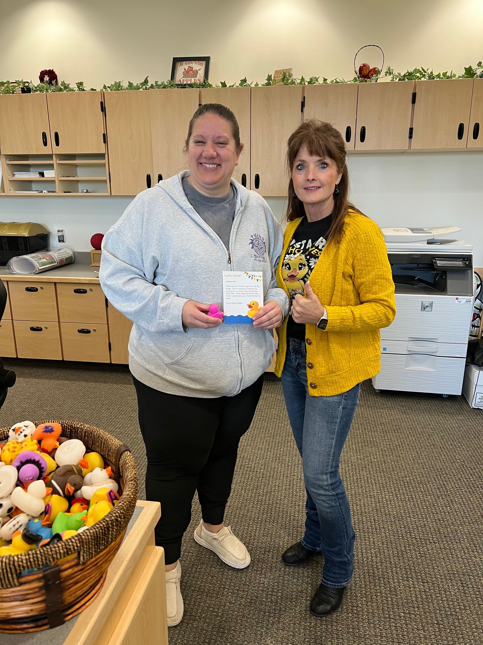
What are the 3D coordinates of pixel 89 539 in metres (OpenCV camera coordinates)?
(-0.20, 0.28, 0.60)

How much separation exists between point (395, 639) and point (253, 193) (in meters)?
1.57

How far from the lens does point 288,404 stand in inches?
64.1

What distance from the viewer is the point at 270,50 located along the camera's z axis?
361 cm

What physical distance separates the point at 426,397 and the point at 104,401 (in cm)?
232

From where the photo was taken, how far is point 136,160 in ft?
11.9

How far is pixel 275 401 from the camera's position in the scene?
3.33 meters

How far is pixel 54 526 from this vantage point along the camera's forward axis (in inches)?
26.5

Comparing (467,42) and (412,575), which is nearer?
(412,575)

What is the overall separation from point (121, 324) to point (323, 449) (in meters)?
2.51

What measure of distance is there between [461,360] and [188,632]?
2.48 metres

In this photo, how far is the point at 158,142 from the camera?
3547 mm

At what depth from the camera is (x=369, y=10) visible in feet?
11.3

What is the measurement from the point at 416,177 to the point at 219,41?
74.2 inches

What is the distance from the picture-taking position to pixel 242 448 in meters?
2.67

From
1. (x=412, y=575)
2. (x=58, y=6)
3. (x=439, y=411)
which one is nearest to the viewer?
(x=412, y=575)

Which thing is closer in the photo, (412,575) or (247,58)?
(412,575)

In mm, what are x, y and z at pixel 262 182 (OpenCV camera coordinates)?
(161, -1070, 3543)

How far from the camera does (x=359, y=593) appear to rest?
1.69 metres

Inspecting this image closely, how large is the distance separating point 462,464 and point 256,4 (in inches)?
139

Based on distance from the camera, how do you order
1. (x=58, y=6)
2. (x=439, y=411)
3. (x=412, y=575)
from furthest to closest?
(x=58, y=6) → (x=439, y=411) → (x=412, y=575)

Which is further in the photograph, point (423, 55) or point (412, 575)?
point (423, 55)

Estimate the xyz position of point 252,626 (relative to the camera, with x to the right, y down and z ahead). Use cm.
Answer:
(4, 103, 157)
